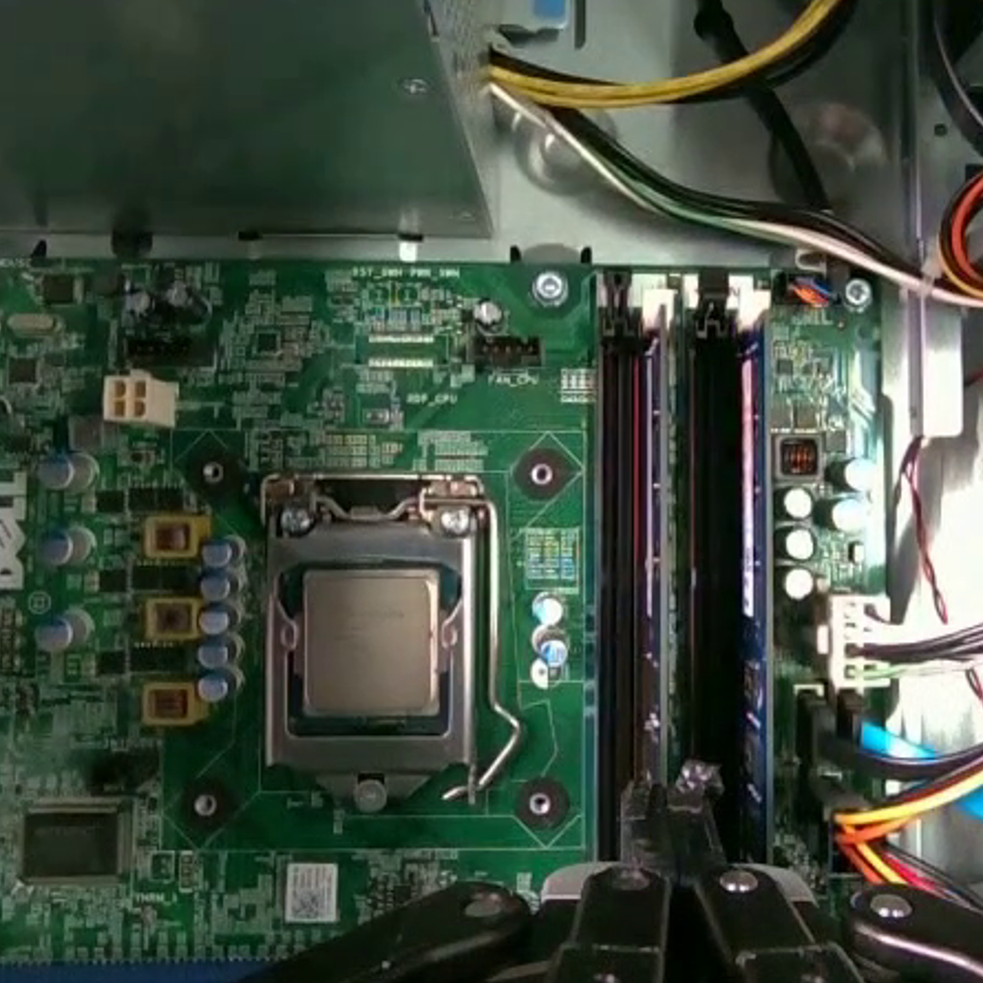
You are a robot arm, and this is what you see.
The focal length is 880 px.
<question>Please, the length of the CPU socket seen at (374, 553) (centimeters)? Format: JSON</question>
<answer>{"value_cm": 7.4}</answer>
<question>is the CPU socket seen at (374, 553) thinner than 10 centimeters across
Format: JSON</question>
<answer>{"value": true}</answer>
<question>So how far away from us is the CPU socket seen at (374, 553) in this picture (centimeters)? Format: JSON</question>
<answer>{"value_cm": 19.6}</answer>
